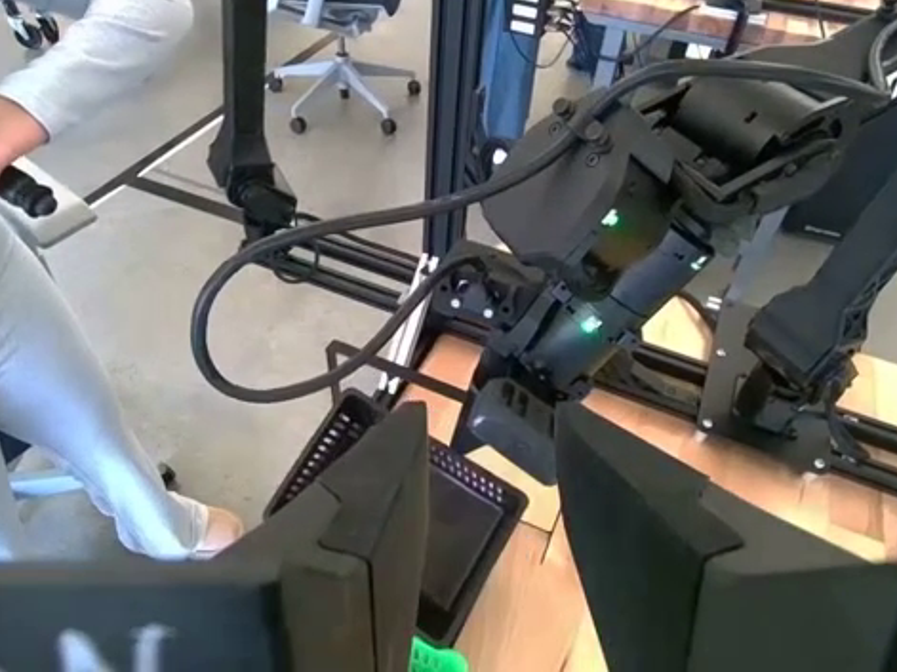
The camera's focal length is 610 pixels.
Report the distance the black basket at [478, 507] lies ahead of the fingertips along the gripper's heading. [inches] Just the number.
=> 11.5
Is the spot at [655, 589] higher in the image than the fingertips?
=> no
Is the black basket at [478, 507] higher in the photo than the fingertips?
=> no
